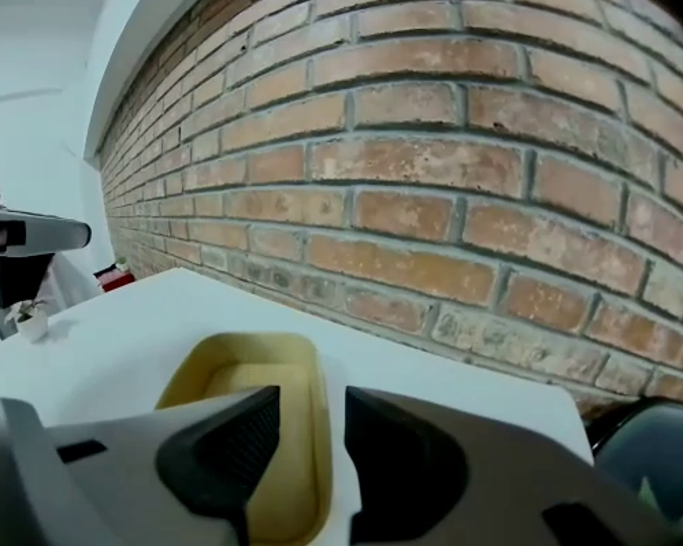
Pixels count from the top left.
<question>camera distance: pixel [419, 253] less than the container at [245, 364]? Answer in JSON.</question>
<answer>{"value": false}</answer>
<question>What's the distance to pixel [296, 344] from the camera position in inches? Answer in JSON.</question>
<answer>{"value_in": 7.3}</answer>
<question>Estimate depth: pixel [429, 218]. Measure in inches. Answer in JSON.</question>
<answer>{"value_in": 8.1}</answer>
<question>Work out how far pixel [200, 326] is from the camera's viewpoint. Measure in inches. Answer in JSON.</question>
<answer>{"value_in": 10.0}</answer>
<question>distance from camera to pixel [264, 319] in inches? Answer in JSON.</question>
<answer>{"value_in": 11.4}</answer>
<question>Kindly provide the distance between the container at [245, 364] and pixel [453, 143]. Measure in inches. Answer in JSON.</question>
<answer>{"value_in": 12.0}</answer>
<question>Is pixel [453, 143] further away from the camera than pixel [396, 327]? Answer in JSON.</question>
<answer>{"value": false}</answer>
